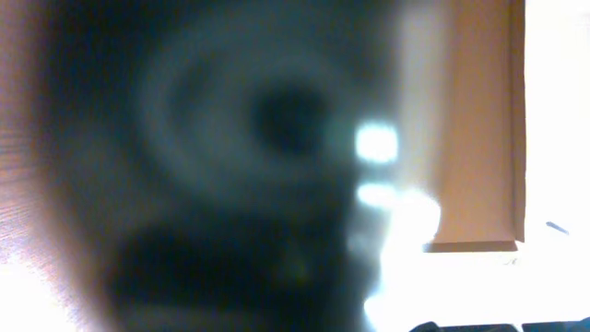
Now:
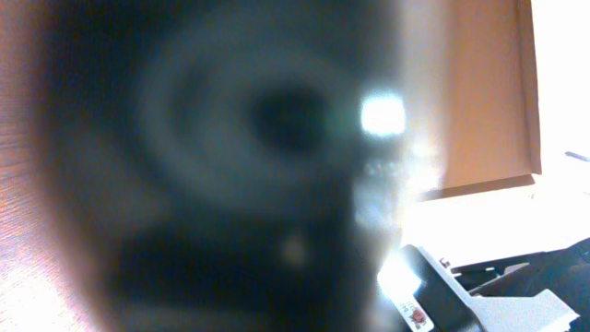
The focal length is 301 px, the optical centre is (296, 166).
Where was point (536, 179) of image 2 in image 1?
[519, 246]
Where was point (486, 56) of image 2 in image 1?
[481, 123]
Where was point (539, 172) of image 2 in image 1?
[522, 240]
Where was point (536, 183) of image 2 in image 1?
[519, 251]
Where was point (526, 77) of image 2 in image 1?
[516, 147]
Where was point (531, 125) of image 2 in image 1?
[517, 193]
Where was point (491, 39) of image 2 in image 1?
[487, 107]
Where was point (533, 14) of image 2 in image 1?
[526, 92]
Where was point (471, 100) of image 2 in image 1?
[463, 161]
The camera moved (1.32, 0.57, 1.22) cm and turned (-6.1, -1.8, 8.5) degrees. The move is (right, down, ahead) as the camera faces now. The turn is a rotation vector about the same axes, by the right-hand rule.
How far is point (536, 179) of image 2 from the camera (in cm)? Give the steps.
Match in image 1: (519, 246)
Lens distortion: small
Without the rotation = (519, 246) rotated by (6.1, 1.8, -8.5) degrees = (537, 180)
Disparity in x = 537 - 536 = 1 px, too small to triangulate
Depth by eye ≈ 89.1 cm
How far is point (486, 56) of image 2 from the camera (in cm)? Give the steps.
Match in image 1: (481, 123)
Lens distortion: small
Without the rotation = (481, 123) rotated by (6.1, 1.8, -8.5) degrees = (488, 59)
Disparity in y = 59 - 56 = 3 px, too small to triangulate
Depth by eye ≈ 85.0 cm
